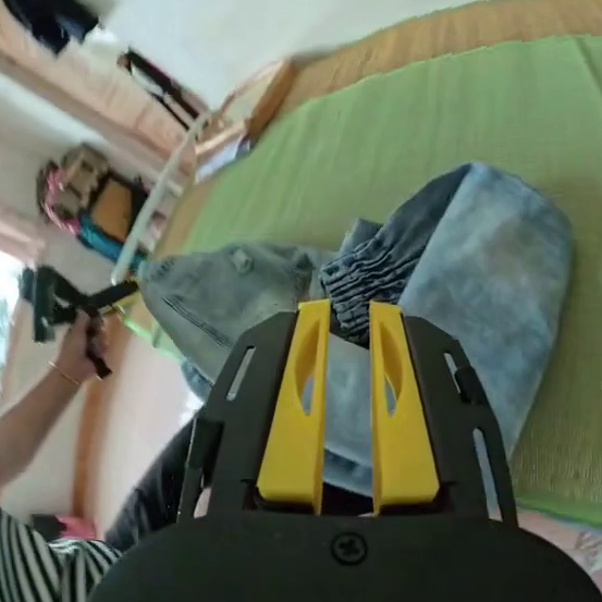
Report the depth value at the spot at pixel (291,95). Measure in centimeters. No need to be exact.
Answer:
It's roughly 85 centimeters from the lens.
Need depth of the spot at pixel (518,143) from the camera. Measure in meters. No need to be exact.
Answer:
0.32 meters or so.
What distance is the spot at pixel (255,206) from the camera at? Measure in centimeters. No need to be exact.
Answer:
It's about 70 centimeters away.
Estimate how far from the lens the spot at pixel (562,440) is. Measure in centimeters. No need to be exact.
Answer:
20 centimeters.
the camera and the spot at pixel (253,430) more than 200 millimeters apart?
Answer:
no
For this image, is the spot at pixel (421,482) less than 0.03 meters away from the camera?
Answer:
no
